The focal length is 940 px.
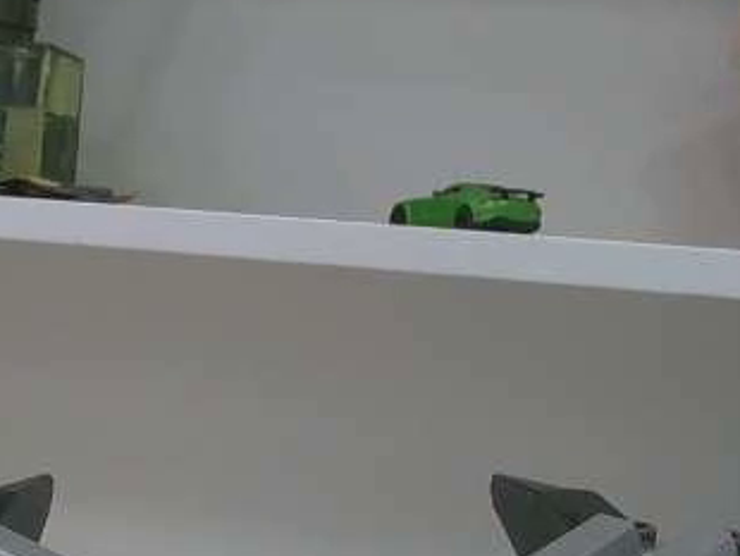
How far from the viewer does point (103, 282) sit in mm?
617

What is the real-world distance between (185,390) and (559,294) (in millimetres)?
249

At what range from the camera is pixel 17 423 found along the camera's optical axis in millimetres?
621

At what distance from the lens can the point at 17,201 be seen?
0.378m

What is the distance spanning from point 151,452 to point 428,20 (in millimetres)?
337

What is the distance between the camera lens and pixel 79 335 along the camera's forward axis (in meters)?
0.618

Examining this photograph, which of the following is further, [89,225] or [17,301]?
[17,301]

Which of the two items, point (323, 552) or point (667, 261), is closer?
point (667, 261)

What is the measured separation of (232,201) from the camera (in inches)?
24.21

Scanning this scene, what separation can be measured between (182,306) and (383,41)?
0.217 metres

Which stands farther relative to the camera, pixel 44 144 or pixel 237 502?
pixel 237 502

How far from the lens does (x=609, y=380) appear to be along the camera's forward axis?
2.003ft

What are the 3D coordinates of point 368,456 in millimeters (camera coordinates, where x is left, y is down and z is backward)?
(4, 116, -615)

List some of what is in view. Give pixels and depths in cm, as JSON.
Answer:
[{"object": "tiny green toy car", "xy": [466, 204], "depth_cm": 43.2}]

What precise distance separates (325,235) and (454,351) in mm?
255

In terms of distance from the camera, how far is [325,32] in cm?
61.0

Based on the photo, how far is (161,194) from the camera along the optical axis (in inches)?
24.27

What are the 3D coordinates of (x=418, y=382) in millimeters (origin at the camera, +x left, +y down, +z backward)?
(-28, 67, -613)
